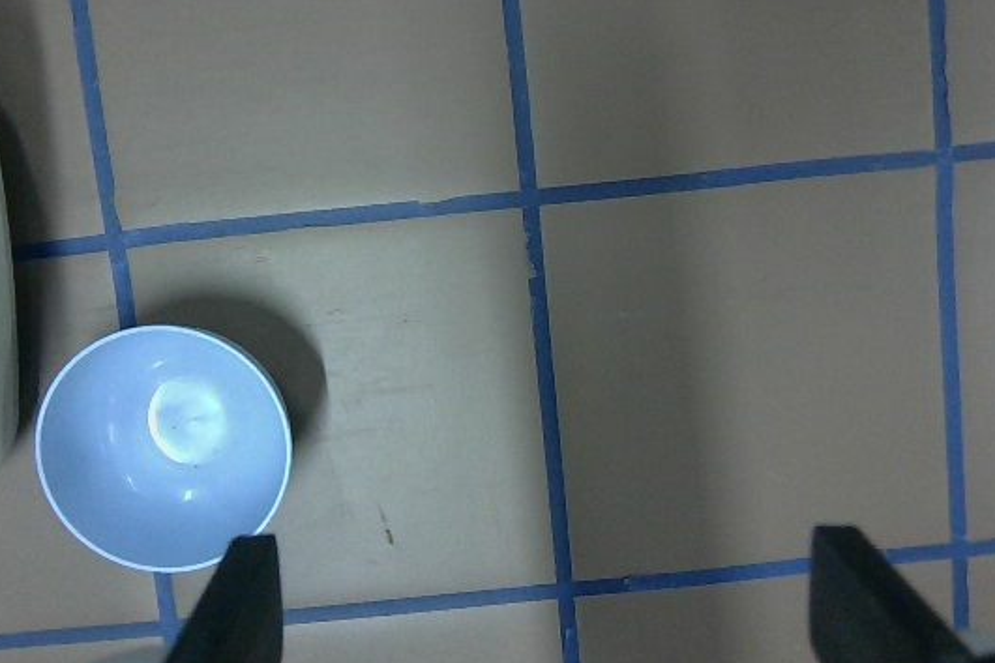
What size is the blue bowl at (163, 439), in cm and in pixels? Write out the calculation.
True span ≈ 13.8 cm
Edges: (36, 448), (291, 448)
Span in pixels = 291 - 36 = 255 px
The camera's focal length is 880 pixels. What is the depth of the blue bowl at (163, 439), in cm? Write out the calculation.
Depth = focal length × true span / span in pixels = 880 × 13.8 / 255 = 47.6 cm
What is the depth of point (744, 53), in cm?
49.3
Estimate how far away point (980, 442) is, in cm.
52.9
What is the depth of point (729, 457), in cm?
53.5
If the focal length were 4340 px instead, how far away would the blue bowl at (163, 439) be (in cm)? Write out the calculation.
Depth = focal length × true span / span in pixels = 4340 × 13.8 / 255 = 234.9 cm
